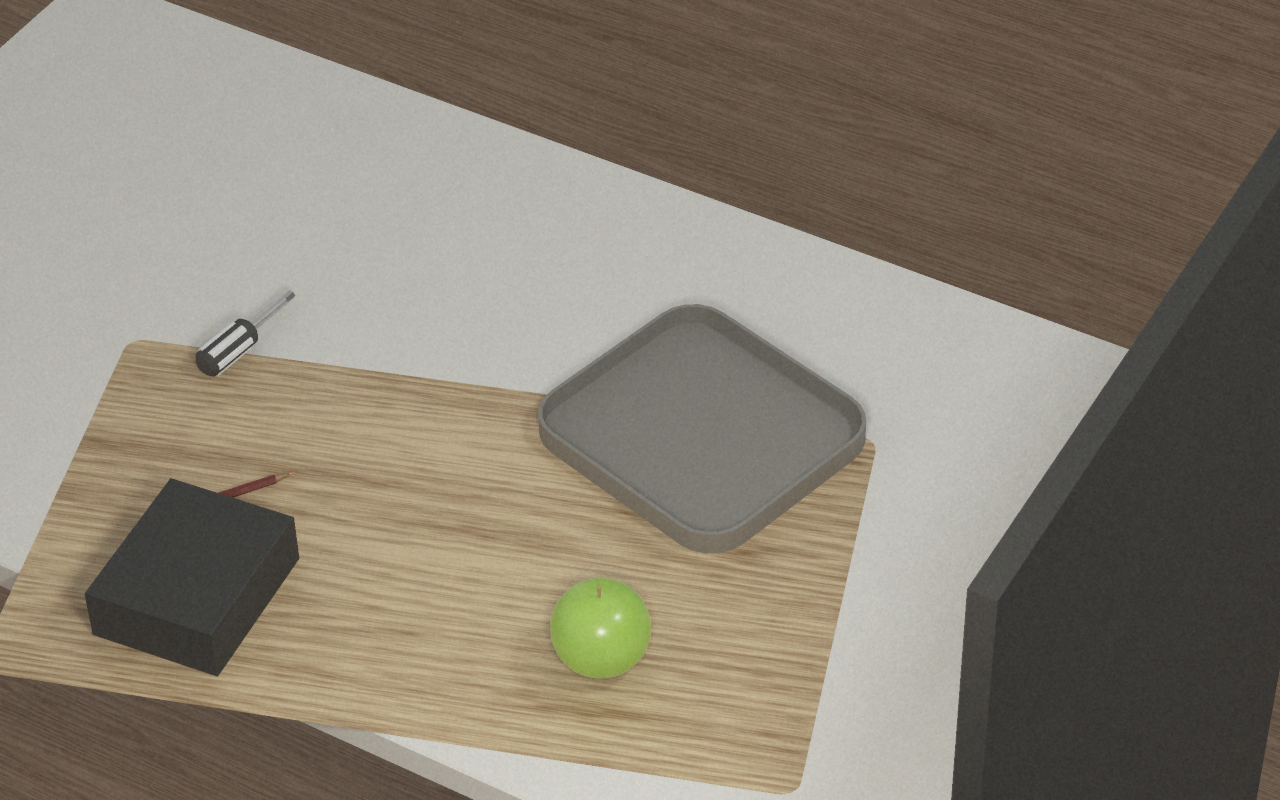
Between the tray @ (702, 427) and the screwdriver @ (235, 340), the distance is 1.3 feet.
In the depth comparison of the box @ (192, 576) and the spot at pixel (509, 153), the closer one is the box @ (192, 576).
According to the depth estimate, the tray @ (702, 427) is 8.6 feet from the camera.
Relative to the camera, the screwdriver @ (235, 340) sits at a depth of 8.8 feet.
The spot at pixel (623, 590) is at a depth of 7.9 feet.
